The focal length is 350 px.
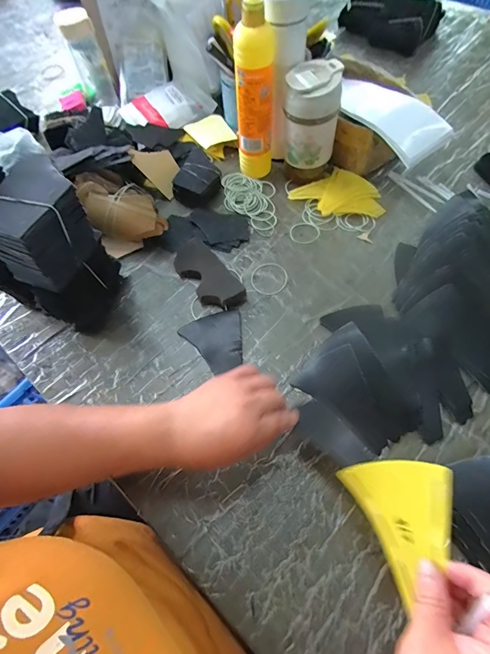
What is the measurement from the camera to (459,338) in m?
0.44

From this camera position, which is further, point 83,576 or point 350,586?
point 350,586

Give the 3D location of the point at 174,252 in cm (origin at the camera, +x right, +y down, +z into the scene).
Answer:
(-10.9, -11.4, 54.0)

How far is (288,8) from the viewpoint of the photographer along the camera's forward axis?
0.45 m

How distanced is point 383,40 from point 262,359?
781 millimetres

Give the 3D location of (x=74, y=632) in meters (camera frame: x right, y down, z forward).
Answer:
(-0.100, 0.178, 0.205)

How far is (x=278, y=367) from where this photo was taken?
44.7 centimetres

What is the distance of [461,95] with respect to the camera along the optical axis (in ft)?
2.23

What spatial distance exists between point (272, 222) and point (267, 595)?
479 mm

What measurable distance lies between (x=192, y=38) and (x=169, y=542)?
28.22 inches

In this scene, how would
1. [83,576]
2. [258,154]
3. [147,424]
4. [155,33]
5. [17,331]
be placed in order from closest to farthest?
[83,576], [147,424], [17,331], [258,154], [155,33]

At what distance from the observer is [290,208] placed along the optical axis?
572mm

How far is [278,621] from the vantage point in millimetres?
320

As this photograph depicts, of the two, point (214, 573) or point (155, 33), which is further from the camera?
point (155, 33)

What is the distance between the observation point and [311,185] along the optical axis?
58.2 cm

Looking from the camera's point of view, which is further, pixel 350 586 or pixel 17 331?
pixel 17 331

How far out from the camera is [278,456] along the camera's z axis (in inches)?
15.46

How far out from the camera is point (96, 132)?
0.53 metres

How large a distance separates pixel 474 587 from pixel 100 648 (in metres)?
0.24

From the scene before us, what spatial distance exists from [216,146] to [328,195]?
0.744 ft

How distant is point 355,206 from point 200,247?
25.6cm

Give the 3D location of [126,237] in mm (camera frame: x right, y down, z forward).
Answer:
(-176, -134, 523)

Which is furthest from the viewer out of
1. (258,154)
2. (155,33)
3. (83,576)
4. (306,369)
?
(155,33)
